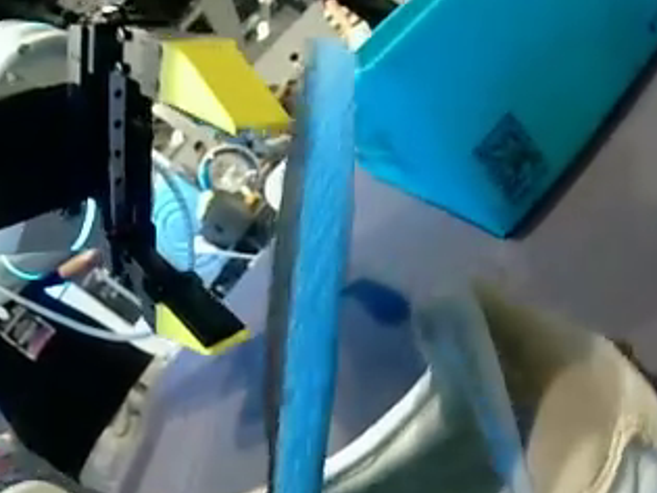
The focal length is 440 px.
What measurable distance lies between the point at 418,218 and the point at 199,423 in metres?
0.358

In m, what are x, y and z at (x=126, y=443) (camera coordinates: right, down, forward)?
(-0.418, 0.397, 0.771)

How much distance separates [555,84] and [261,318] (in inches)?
18.01

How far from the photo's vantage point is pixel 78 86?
167 millimetres

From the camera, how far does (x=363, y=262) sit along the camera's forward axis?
1.458ft

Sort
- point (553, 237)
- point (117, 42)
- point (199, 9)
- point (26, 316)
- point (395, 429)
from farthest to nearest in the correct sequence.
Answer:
point (199, 9) > point (26, 316) > point (553, 237) > point (117, 42) > point (395, 429)

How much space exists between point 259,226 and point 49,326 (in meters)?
1.978

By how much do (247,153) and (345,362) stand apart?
3162mm

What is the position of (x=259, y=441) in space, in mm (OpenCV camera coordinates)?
(-58, 168, 349)

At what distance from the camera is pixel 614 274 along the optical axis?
0.190 m

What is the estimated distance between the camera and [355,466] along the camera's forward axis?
0.375 feet

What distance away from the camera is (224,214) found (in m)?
2.714

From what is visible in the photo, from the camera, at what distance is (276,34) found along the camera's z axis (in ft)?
21.923

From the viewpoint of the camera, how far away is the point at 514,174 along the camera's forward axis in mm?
269

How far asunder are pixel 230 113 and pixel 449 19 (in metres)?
0.191

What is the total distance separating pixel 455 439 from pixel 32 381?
0.940 m

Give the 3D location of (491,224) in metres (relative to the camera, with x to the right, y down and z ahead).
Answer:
(0.111, -0.019, 0.287)

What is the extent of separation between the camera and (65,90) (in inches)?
6.72

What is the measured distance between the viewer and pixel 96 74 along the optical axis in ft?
0.543

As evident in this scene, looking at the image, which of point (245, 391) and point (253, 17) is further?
point (253, 17)

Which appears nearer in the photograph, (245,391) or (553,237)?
(553,237)

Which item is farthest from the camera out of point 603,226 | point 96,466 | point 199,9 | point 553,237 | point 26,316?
point 199,9

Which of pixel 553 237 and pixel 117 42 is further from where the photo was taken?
pixel 553 237
